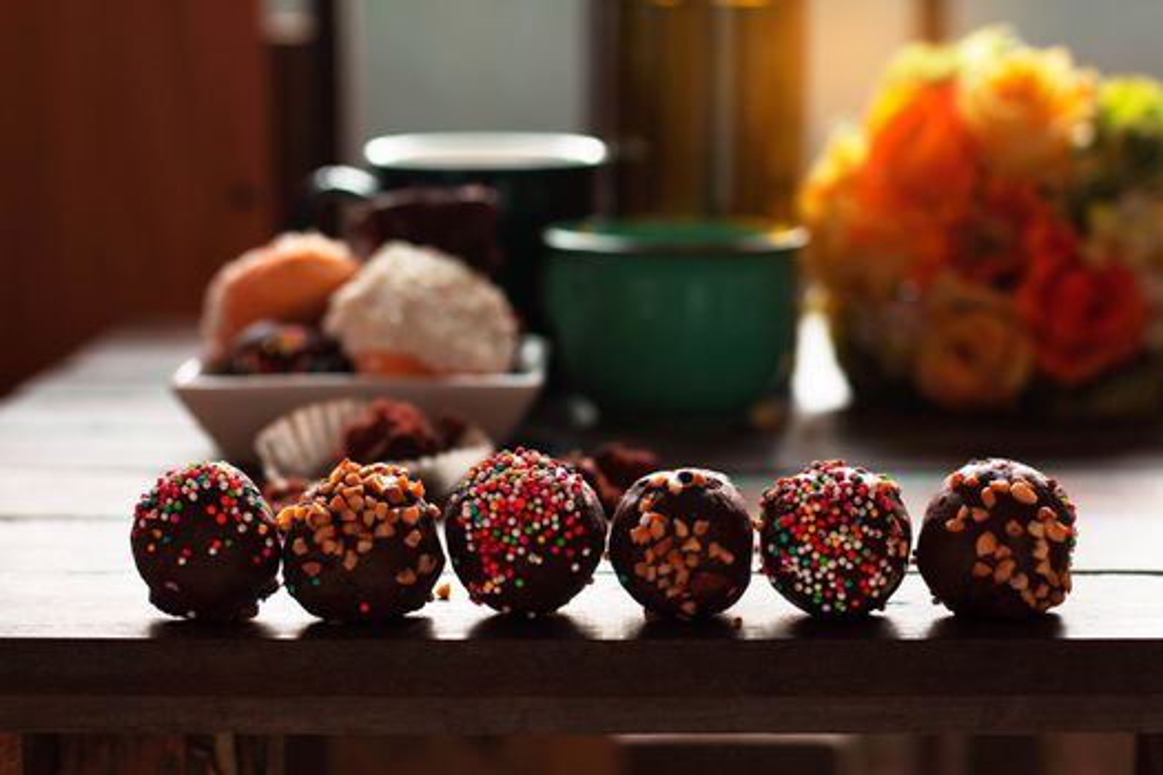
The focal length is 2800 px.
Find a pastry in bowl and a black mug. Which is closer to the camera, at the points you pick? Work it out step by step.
Pastry in bowl: pixel (422, 317), depth ≈ 92.4 cm
Black mug: pixel (492, 164), depth ≈ 105.5 cm
Depths: 92.4 < 105.5
Answer: pastry in bowl
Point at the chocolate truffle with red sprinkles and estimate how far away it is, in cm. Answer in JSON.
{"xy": [523, 532], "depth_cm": 71.8}
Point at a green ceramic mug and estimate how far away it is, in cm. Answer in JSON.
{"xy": [674, 313], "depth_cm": 96.2}
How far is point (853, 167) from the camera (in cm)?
102.4
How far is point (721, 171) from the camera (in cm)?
128.2
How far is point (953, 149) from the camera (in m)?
0.999
